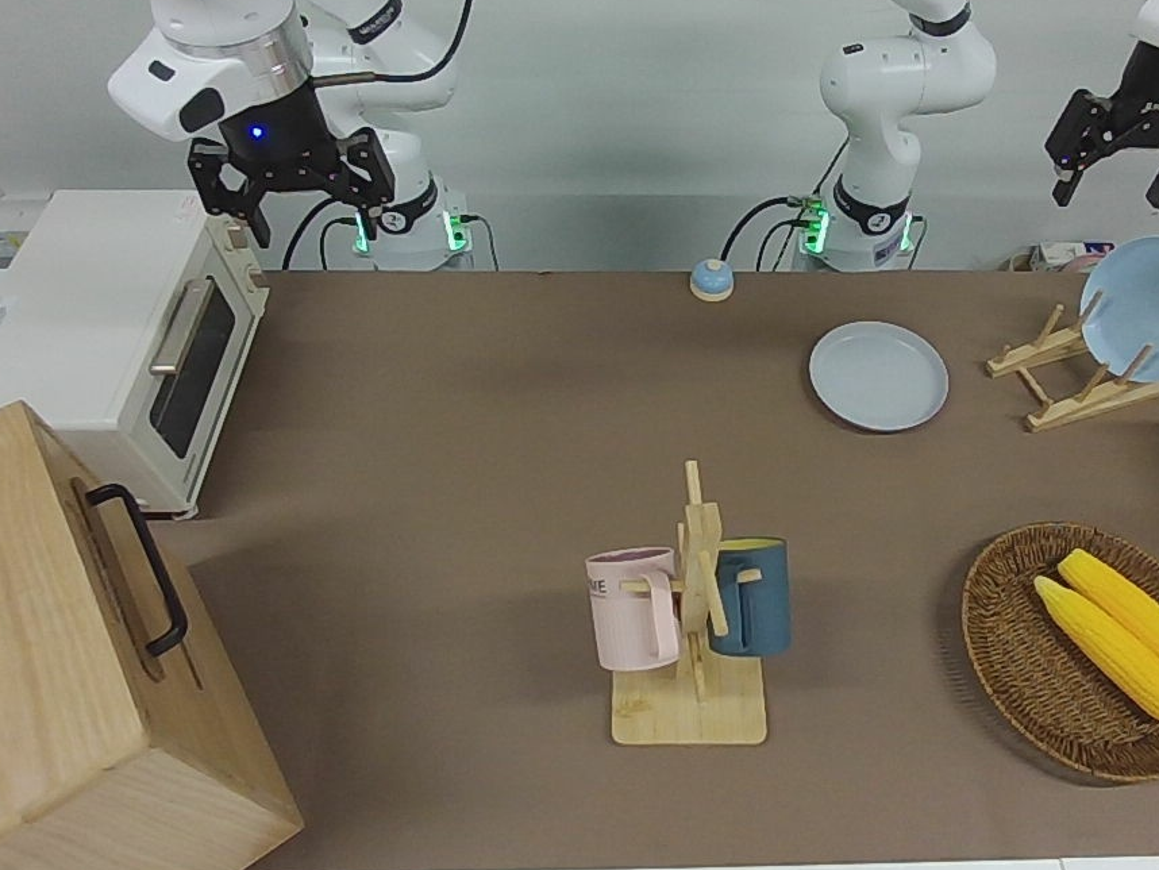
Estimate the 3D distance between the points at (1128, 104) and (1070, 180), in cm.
7.7
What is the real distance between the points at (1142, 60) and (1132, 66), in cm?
1.3
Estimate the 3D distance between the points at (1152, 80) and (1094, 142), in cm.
6.9
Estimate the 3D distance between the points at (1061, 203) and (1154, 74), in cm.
13.1
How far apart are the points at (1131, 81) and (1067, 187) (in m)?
0.10
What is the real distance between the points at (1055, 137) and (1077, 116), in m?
0.03
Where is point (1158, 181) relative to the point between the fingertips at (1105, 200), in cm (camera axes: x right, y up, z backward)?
4.4, 1.5, 1.0
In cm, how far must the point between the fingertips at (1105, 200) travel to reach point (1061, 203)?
5.0
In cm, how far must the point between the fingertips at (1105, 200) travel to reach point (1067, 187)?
5.2
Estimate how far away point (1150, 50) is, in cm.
66.6
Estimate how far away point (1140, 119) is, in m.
0.70
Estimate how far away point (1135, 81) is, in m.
0.68
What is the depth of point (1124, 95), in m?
0.70
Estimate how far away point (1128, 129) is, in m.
0.71
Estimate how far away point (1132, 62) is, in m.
0.69
